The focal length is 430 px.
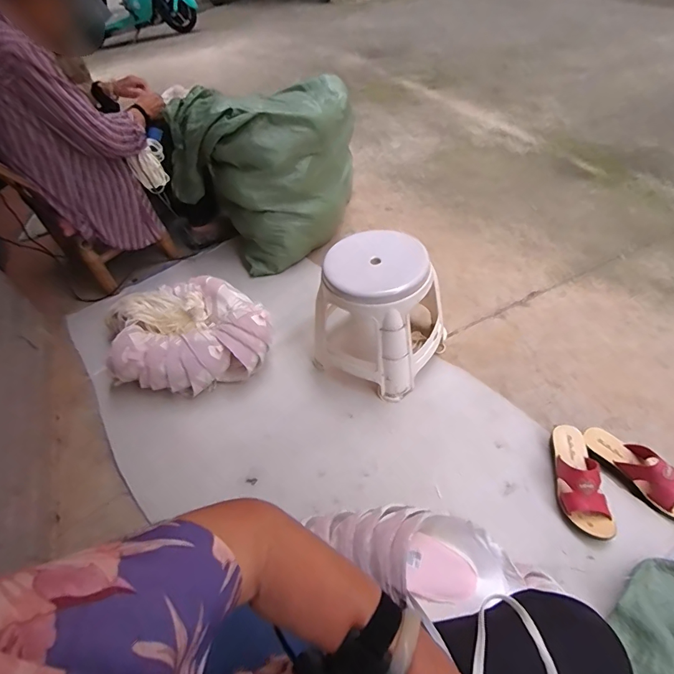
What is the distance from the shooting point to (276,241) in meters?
1.364

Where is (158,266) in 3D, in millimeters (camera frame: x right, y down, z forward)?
(-642, -252, 1539)

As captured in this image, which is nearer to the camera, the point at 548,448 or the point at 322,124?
the point at 548,448

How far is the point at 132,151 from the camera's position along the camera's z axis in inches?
48.06

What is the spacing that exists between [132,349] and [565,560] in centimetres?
102.5

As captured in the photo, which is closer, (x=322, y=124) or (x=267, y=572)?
(x=267, y=572)

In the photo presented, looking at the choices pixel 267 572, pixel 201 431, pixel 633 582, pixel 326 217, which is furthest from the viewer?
pixel 326 217

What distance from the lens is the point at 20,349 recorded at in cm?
108.9

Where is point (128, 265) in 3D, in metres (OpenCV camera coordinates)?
(-0.720, -0.246, 1.478)

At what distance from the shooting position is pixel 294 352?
1.198 m

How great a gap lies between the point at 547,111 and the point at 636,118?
385 mm

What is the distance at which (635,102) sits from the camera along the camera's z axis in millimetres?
2051

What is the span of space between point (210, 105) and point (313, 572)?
1.242 metres

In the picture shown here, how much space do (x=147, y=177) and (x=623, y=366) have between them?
1443 millimetres

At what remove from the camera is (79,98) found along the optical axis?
1.059 m

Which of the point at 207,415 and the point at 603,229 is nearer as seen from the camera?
the point at 207,415

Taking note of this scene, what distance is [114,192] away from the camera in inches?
49.85

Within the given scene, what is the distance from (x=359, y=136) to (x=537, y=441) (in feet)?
5.765

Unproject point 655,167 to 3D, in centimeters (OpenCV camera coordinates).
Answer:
(127.9, -68.0, 172.0)

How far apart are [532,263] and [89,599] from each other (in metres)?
1.438

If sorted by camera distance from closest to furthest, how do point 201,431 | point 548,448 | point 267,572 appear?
point 267,572 < point 548,448 < point 201,431

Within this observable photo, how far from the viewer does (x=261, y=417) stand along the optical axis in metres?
1.060

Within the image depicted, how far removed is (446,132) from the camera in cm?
198.6
